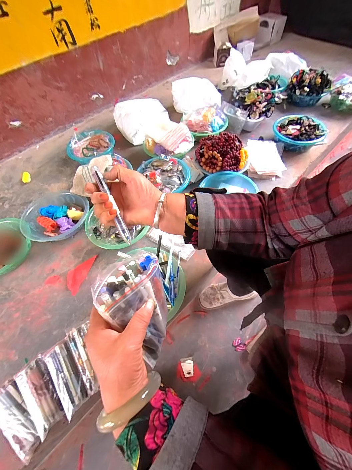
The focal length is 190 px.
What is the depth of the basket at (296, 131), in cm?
89.9
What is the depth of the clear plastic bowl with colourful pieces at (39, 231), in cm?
72.8
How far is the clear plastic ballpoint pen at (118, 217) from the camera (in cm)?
30.2
